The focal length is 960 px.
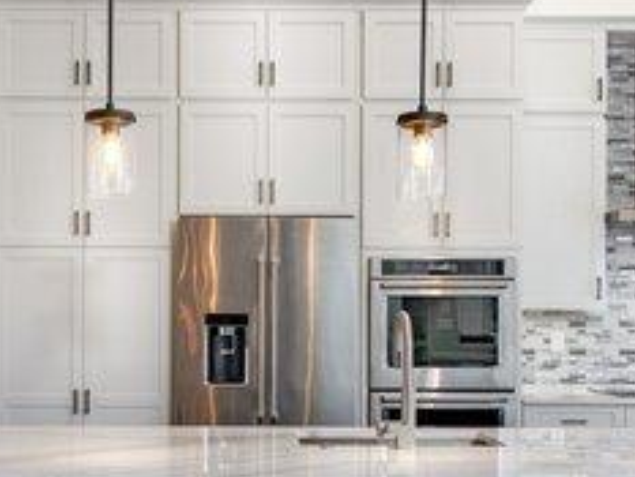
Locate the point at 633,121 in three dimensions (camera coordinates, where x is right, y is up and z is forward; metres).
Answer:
(1.74, 0.64, 5.25)

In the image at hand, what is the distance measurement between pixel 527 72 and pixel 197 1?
1676 mm

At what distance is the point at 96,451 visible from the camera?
9.15 feet

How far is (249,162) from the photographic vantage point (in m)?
4.72

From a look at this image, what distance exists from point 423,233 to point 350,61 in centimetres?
91

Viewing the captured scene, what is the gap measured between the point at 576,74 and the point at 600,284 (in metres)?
1.08

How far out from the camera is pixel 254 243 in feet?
15.0

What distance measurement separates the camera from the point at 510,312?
456 centimetres

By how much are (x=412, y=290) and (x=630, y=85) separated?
5.88 ft

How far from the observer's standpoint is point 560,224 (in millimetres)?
4867

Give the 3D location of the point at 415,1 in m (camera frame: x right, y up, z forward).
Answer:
(0.48, 1.14, 4.73)

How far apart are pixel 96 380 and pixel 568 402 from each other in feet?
7.48

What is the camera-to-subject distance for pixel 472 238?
4.62 meters

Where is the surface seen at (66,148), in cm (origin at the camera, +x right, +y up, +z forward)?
(-120, 43, 479)

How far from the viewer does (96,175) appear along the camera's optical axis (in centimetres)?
291

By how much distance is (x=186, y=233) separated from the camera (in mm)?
4616

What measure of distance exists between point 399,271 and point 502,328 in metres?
0.57

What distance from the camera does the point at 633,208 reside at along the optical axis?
5073mm
